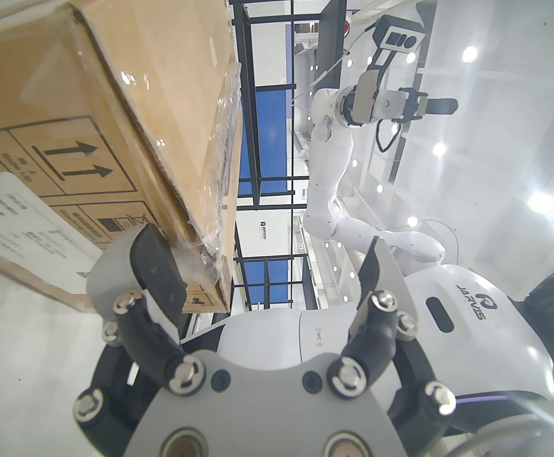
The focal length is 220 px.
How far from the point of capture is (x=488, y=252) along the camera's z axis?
3.380 metres

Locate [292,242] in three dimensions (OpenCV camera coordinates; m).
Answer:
(0.267, 0.238, 3.762)

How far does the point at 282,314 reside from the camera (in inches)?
19.71

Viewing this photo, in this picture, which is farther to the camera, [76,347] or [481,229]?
[481,229]

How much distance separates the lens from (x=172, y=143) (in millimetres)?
83

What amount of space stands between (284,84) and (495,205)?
11.733 feet

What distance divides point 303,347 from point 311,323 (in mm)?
55

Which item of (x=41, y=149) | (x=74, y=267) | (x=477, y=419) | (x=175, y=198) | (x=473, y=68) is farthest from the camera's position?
(x=473, y=68)

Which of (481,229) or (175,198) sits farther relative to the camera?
(481,229)

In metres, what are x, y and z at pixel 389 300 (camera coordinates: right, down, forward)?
(0.043, 0.027, 0.082)

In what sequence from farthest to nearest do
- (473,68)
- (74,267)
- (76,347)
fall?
(473,68) > (76,347) > (74,267)

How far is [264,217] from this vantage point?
3.513 meters

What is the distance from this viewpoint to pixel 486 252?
3.401 m

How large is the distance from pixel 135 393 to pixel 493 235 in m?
4.690

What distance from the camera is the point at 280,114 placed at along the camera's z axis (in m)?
2.647

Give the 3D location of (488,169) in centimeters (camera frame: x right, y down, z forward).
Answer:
(323.7, -89.5, 321.1)

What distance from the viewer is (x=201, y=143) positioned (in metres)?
0.118

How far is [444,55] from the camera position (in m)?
3.420

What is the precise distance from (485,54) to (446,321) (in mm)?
4572

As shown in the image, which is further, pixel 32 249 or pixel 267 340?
pixel 267 340

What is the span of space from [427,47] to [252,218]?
4352mm

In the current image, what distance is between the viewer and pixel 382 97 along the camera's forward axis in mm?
311

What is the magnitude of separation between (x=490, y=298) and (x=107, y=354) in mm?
526
